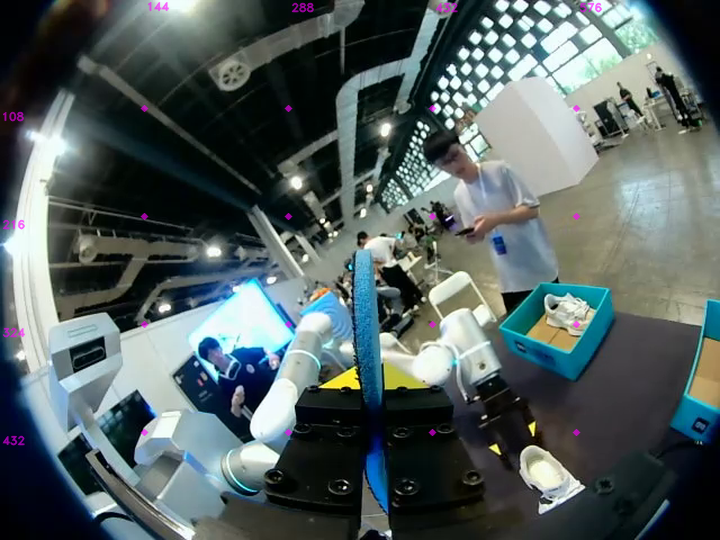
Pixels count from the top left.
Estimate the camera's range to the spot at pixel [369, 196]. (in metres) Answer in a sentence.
The depth of the spot at pixel [369, 196] is 7.28 meters.

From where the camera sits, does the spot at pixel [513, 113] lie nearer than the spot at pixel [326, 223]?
yes

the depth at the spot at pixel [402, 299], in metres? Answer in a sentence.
From where the picture was taken, the spot at pixel [402, 299] is about 4.26 meters away.

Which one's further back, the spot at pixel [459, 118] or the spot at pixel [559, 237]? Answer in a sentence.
From the camera's viewpoint, the farther of the spot at pixel [459, 118] and the spot at pixel [559, 237] is the spot at pixel [459, 118].

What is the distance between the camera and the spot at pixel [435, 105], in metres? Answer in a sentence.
The picture puts the spot at pixel [435, 105] at a depth of 5.69 meters.

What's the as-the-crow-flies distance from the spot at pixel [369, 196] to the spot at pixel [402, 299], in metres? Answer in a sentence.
The estimated distance from the spot at pixel [402, 299] to the spot at pixel [369, 196] is 4.30 meters.

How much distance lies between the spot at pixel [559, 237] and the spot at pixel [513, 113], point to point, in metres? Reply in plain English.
Straight-line distance, the spot at pixel [559, 237] to the spot at pixel [513, 113]: 3.26 meters.

